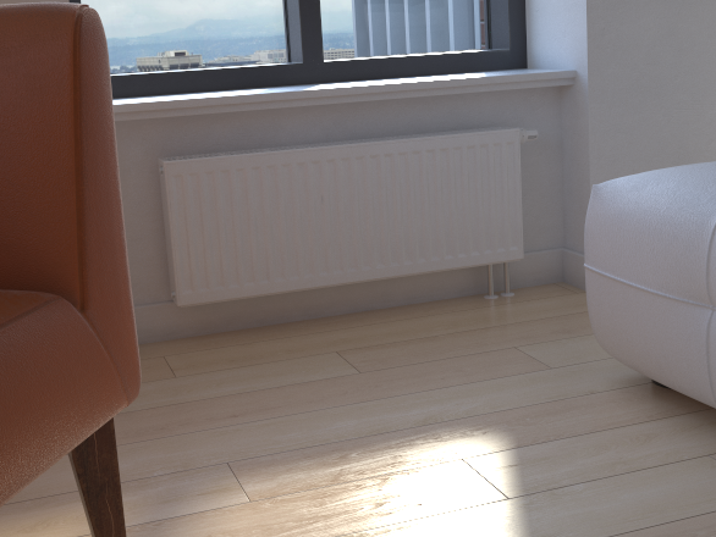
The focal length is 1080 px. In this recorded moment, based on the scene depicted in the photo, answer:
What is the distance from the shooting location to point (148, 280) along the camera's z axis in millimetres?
2712

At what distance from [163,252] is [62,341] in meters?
1.44

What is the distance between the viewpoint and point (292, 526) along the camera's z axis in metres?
1.67

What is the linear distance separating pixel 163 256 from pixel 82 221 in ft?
4.52

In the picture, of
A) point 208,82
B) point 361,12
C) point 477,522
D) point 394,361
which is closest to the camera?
point 477,522

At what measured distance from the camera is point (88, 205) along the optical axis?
1.35 m

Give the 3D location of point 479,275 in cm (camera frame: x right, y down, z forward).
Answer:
(34, 2, 299)

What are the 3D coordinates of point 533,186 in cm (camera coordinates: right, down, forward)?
(49, -23, 301)

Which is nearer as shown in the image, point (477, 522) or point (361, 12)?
point (477, 522)

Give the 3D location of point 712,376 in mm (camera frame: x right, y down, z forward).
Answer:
(618, 188, 1878)

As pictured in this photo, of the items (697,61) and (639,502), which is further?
(697,61)

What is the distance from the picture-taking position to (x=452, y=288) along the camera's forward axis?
9.75 feet

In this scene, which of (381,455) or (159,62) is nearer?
(381,455)

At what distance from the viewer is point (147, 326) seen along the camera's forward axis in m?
2.72

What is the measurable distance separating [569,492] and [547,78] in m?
1.44

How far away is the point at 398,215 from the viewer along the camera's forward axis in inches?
109

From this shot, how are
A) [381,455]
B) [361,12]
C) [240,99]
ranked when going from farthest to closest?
[361,12] > [240,99] > [381,455]

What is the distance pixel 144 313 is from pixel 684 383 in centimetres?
135

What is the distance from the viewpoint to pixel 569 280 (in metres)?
3.04

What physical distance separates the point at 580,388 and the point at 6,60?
52.4 inches

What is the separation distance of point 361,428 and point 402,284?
0.91 meters

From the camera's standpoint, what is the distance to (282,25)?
3017mm

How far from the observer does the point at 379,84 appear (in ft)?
8.91
